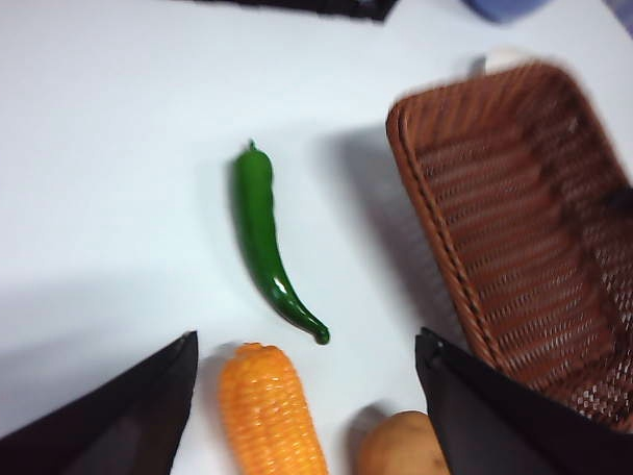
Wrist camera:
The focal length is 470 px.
**As a shutter curtain closes across the frame starting from the right, which is hidden last, the corn or the potato?**
The corn.

**If this photo were mirrored horizontally, would the potato appear to the left or right of the corn?**
Left.

